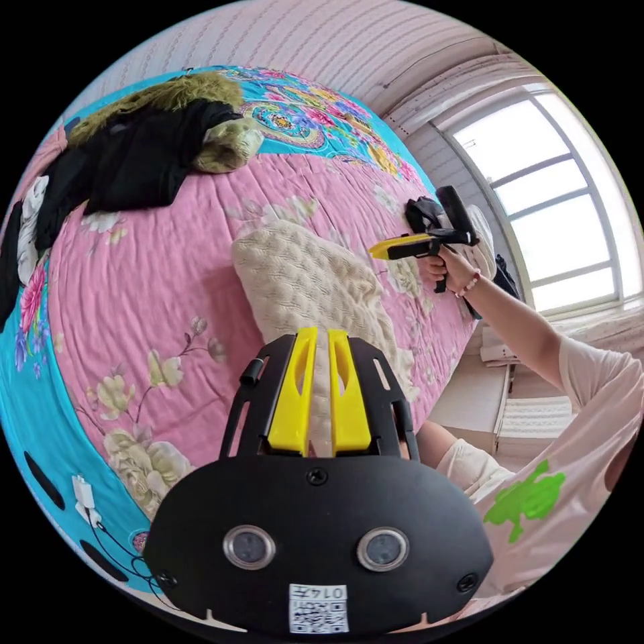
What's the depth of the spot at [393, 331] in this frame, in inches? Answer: 17.8 in
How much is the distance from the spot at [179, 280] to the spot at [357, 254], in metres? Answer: 0.395 m
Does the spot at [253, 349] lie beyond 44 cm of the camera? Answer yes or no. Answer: no
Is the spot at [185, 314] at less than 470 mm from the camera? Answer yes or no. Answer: yes
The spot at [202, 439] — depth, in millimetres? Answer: 216 mm
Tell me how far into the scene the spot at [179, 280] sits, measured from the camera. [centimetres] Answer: 23.4 cm
